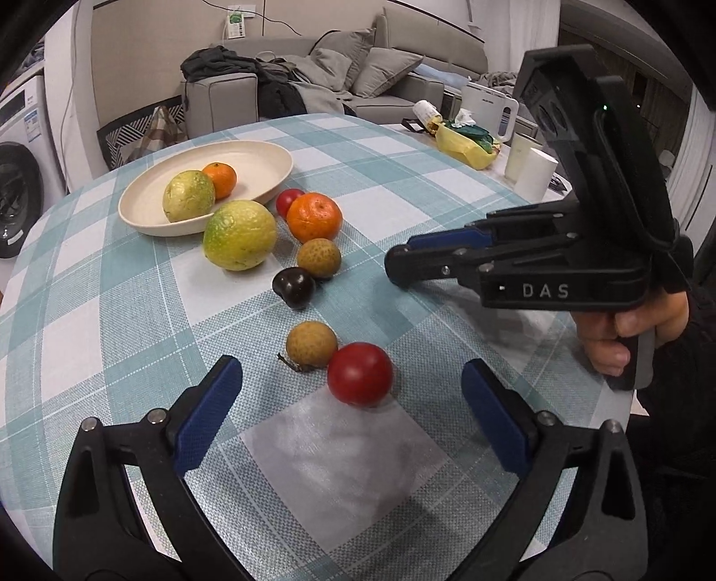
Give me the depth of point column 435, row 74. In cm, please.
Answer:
153.1
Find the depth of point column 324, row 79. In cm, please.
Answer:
104.1
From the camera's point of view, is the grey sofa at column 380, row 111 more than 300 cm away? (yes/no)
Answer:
no
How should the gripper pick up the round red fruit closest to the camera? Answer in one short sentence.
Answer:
Close the jaws gently around its sides so it isn't crushed and doesn't roll away.
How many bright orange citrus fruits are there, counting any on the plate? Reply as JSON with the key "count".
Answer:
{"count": 2}
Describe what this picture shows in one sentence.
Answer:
Small round fruits and a cream plate sit on a checked tablecloth in a living room, with the viewing gripper's jaws in front and another black gripper held by a hand on the right.
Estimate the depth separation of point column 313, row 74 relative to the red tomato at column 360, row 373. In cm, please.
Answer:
89.5
